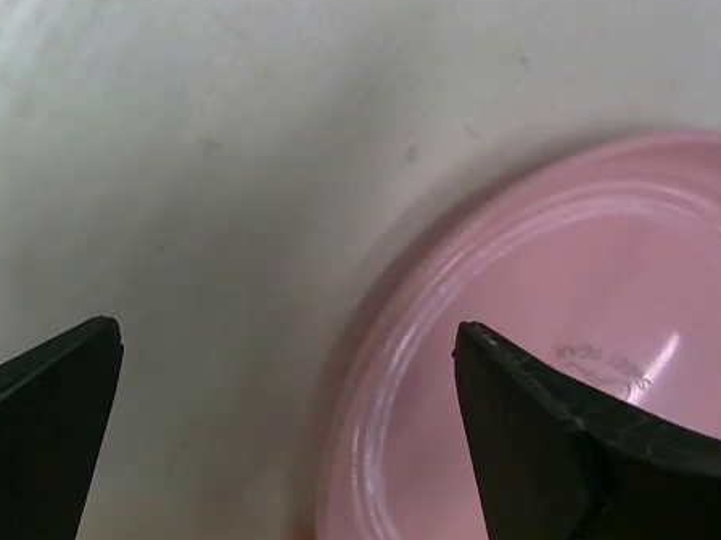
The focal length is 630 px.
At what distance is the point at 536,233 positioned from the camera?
19.0 cm

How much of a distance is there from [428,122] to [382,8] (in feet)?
0.10

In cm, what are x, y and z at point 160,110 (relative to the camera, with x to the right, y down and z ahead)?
(-4.7, -3.8, 14.5)

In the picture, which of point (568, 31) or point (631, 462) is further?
point (568, 31)

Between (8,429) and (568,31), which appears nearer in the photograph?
(8,429)

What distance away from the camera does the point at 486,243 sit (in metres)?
0.18

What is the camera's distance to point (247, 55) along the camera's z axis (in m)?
0.15

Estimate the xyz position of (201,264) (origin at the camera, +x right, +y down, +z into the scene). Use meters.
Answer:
(-0.041, -0.001, 0.160)

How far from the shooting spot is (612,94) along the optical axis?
18.8 cm

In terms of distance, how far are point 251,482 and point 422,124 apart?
0.374ft

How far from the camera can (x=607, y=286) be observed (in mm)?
206

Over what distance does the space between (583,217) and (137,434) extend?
5.64 inches

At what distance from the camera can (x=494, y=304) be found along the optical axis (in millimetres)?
192

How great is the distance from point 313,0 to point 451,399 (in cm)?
12.1

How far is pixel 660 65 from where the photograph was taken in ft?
0.63

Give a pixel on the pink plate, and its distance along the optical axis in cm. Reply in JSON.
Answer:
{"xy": [607, 355], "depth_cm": 21.5}

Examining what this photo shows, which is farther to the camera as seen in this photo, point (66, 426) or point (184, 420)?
point (184, 420)

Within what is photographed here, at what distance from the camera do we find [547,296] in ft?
0.65
